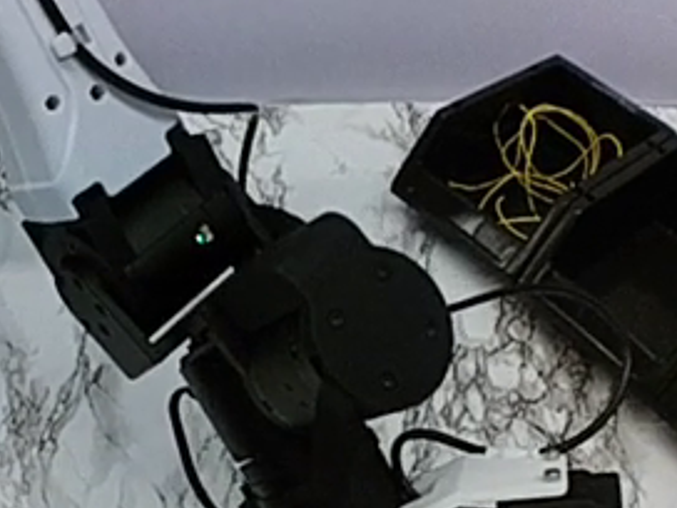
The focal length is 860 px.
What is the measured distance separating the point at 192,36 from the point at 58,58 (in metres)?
0.471

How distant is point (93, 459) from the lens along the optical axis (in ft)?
1.572

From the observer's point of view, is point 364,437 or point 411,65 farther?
point 411,65

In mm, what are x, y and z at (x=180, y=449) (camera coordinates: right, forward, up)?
(-92, 485, -113)

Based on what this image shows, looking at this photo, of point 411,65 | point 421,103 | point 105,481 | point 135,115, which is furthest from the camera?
point 411,65

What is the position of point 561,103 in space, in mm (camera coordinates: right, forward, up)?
(178, 666, 121)

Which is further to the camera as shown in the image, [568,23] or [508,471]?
[568,23]

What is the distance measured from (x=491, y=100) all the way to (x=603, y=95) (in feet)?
0.301

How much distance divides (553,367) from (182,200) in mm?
311

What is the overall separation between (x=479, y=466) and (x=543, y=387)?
0.680 ft

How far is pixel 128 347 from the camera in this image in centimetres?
33.2

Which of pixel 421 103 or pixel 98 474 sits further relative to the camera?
pixel 421 103

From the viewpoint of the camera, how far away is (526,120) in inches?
25.48

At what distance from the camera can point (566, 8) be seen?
2.527 feet

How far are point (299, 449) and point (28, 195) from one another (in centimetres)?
14.6

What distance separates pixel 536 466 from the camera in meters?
0.333

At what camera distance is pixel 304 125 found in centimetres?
71.2

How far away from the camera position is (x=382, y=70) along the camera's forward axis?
0.797 m

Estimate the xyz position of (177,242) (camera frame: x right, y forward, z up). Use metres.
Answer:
(-0.062, 0.328, 0.005)

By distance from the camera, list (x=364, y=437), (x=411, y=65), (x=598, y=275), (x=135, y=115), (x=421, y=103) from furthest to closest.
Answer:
(x=411, y=65) > (x=421, y=103) > (x=598, y=275) > (x=364, y=437) > (x=135, y=115)

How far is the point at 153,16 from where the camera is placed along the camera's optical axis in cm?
72.4

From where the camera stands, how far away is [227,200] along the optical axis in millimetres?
345

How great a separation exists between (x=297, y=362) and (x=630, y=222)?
403mm
